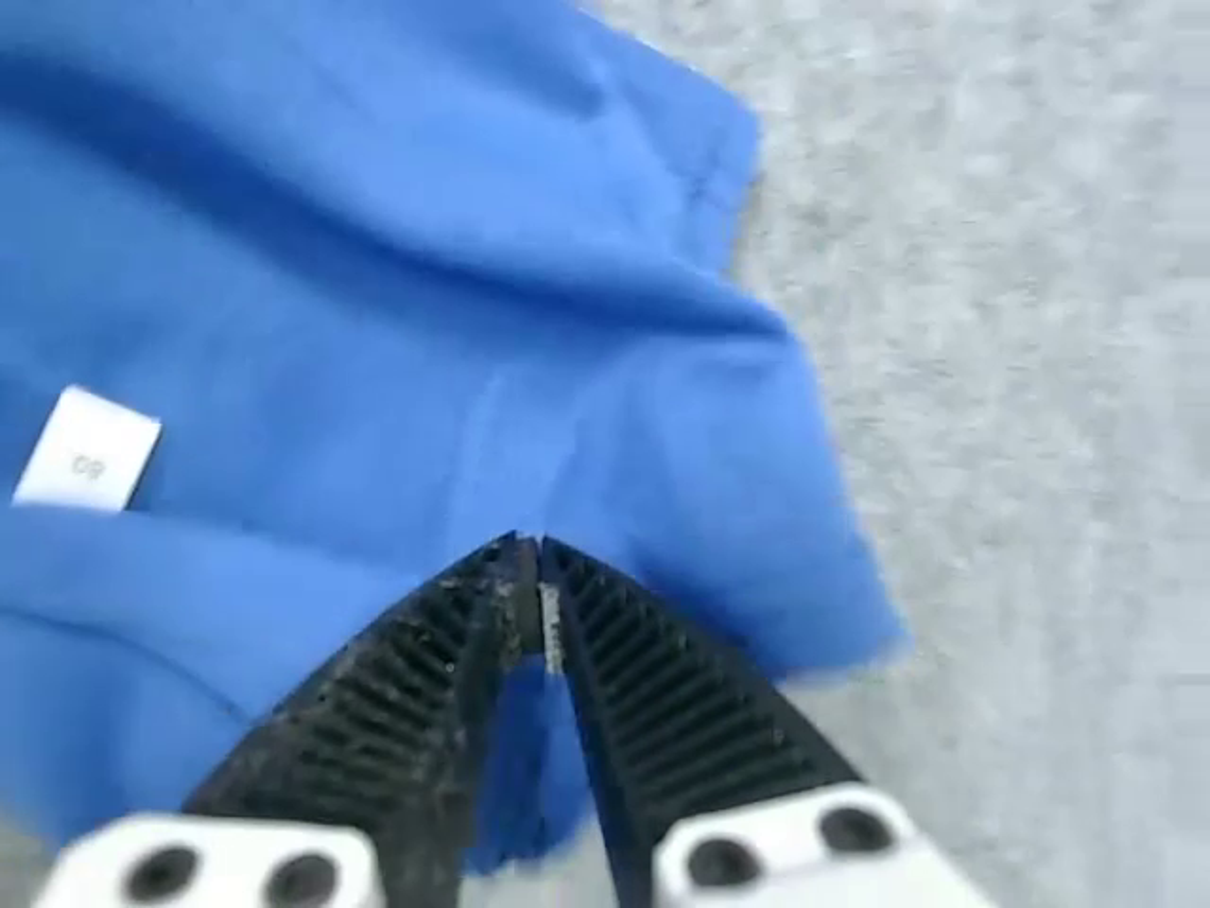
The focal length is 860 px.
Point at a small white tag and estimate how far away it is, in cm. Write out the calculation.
Location: (89, 454)
Opposite edges: (67, 505), (113, 403)
Apparent span = sqrt((113 - 67)^2 + (505 - 403)^2) = 112 px
Actual span ≈ 1.8 cm
Depth = focal length * actual span / apparent span = 860 * 1.8 / 112 = 13.8 cm
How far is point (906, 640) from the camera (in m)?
0.192
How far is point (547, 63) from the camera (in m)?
0.150
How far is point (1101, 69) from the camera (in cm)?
18.4
